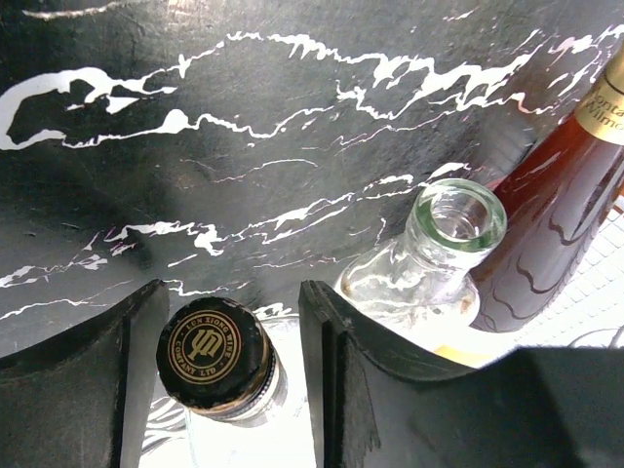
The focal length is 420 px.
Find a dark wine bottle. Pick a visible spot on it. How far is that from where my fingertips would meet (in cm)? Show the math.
Where the fingertips would meet: at (233, 288), depth: about 14.9 cm
Dark wine bottle: at (558, 192), depth: about 19.2 cm
Ahead = object depth - fingertip depth = 19.2 - 14.9 = 4.3 cm
Right of the fingertips: about 14.6 cm
Down from the fingertips: about -3.9 cm
Total distance = sqrt(ahead^2 + right^2 + down^2) = sqrt(4.3^2 + 14.6^2 + (-3.9)^2) = 15.7 cm
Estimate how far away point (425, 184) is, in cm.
21.9
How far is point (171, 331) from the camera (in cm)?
10.6
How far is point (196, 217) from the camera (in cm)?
13.9
